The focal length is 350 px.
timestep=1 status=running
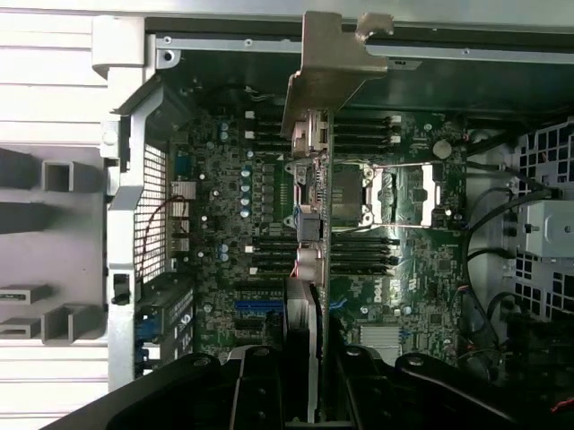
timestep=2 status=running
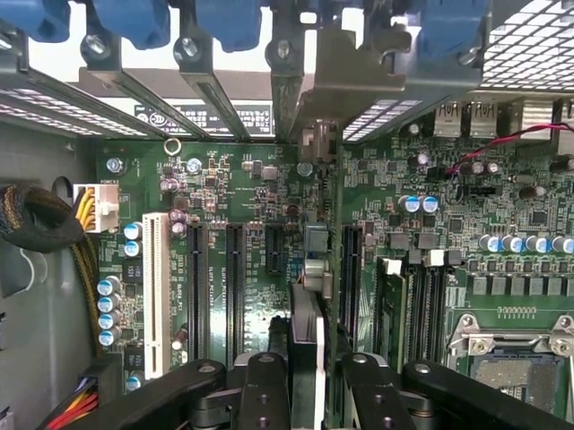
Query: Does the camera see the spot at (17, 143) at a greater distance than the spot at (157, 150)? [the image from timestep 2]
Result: no
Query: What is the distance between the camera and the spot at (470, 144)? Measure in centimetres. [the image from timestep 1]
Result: 38.5 centimetres
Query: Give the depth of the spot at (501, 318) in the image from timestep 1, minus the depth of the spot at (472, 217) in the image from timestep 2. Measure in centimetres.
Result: 18.6 centimetres
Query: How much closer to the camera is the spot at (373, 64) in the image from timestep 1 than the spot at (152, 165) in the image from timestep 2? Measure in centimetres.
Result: 8.8 centimetres
